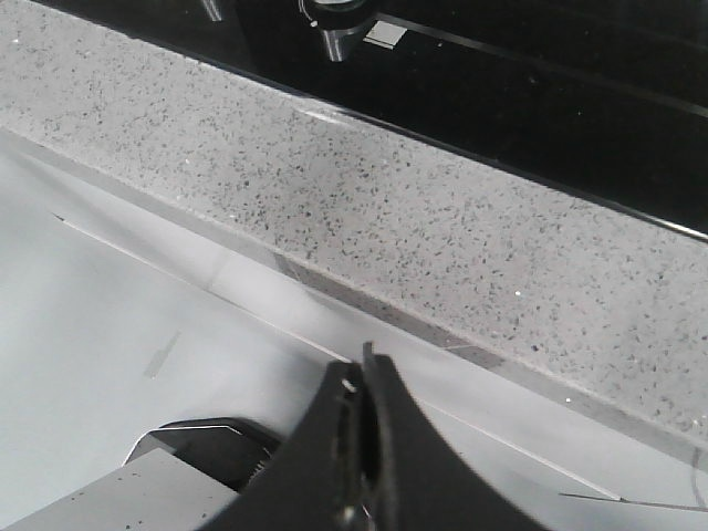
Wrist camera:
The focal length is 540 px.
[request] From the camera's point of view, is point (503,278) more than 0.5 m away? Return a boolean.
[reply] false
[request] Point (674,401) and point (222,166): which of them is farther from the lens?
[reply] point (222,166)
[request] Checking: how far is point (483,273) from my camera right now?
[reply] 0.252 m
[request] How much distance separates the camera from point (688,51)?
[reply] 0.279 m
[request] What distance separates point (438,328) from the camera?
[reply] 0.245 m
